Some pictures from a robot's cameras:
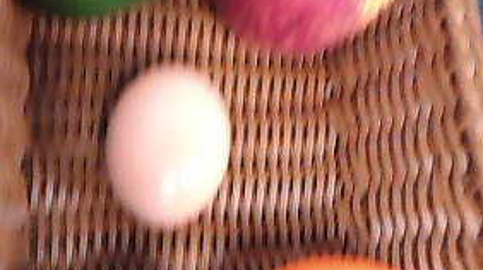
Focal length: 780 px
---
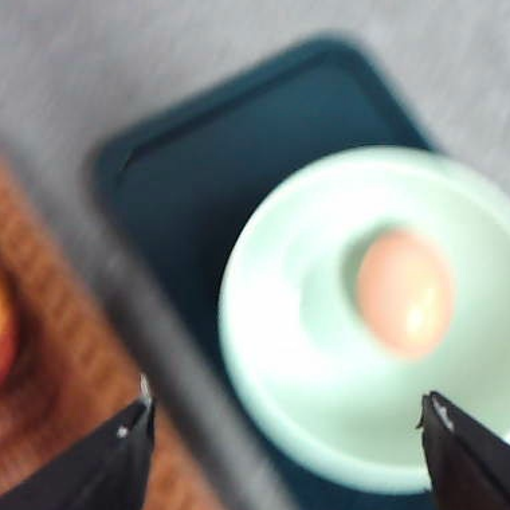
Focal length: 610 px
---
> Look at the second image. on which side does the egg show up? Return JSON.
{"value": "right"}
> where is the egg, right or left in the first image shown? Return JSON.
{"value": "left"}
